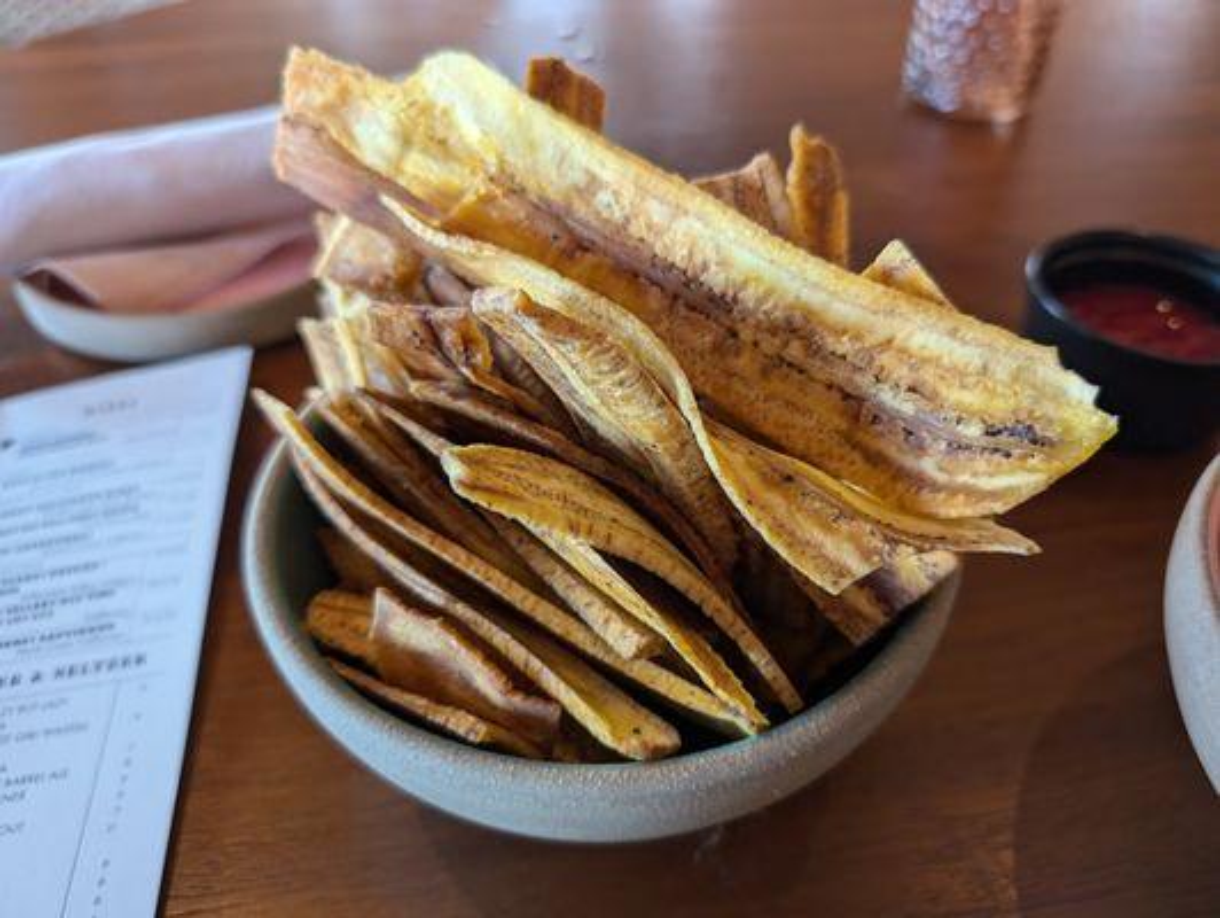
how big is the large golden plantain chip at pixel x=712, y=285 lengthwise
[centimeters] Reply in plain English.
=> Taking its longest dimension, the large golden plantain chip at pixel x=712, y=285 measures about 15.1 centimeters.
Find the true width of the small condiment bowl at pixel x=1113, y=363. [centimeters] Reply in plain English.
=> The real-world width of the small condiment bowl at pixel x=1113, y=363 is close to 5.6 centimeters.
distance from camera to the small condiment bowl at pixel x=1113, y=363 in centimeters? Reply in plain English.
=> The image puts the small condiment bowl at pixel x=1113, y=363 at a depth of 36.6 centimeters.
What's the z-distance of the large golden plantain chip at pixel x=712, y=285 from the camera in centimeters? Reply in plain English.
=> Measured from the camera, the large golden plantain chip at pixel x=712, y=285 is 27.4 centimeters away.
